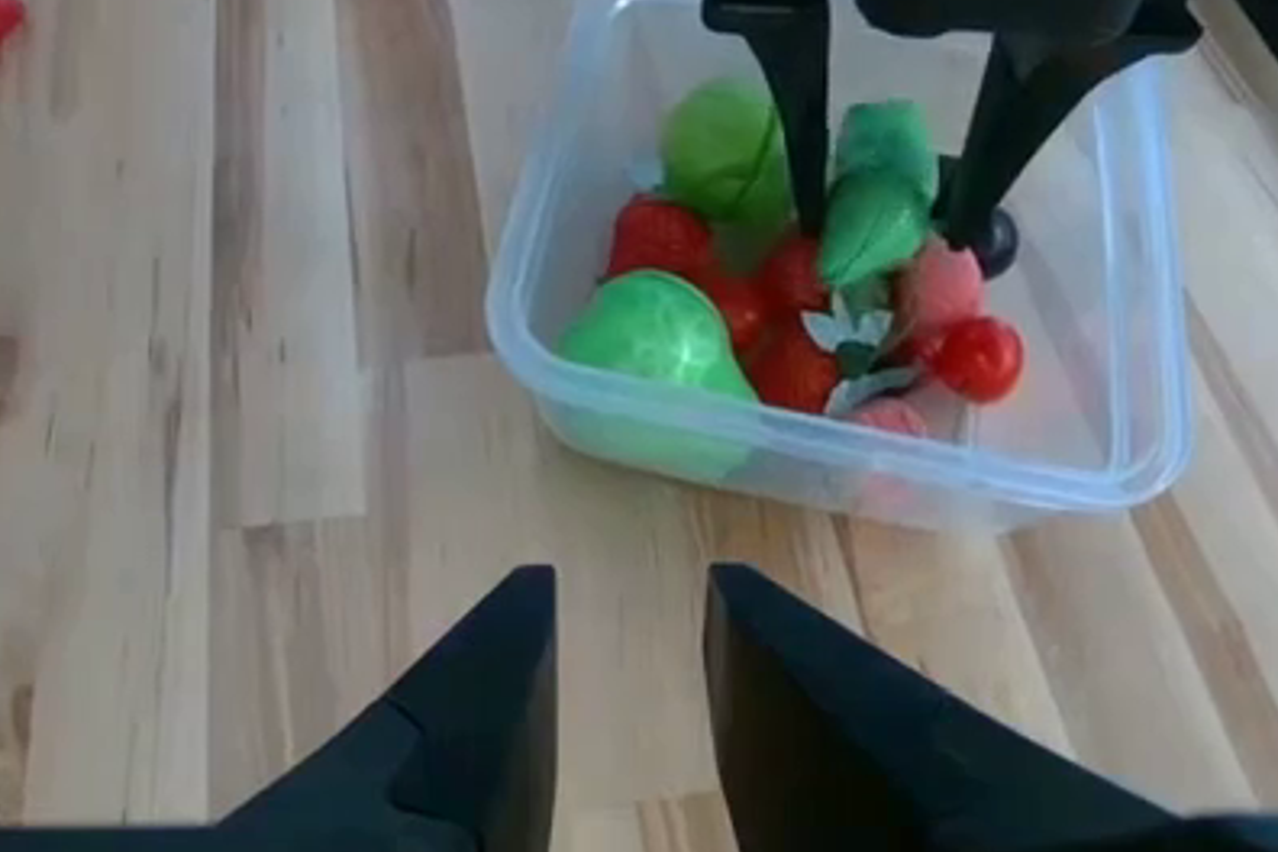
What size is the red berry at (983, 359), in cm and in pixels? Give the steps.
Actual size ≈ 2.4 cm
Opposite edges: (946, 333), (1015, 382)
Size in pixels = sqrt((1015 - 946)^2 + (382 - 333)^2) = 85 px
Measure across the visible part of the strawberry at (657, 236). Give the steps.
Actual size ≈ 3.0 cm
Opposite edges: (616, 235), (712, 239)
Size in pixels = sqrt((712 - 616)^2 + (239 - 235)^2) = 96 px
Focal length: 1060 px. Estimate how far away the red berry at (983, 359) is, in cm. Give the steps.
Depth = focal length * actual size / size in pixels = 1060 * 2.4 / 85 = 29.9 cm
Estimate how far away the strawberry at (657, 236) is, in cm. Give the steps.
Depth = focal length * actual size / size in pixels = 1060 * 3.0 / 96 = 33.1 cm
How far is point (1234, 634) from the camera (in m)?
0.292
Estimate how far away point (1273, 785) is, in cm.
27.3
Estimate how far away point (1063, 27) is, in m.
0.186
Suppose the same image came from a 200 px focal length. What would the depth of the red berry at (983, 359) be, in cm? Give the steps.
Depth = focal length * actual size / size in pixels = 200 * 2.4 / 85 = 5.6 cm
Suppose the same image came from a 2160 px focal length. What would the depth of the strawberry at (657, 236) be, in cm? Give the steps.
Depth = focal length * actual size / size in pixels = 2160 * 3.0 / 96 = 67.5 cm
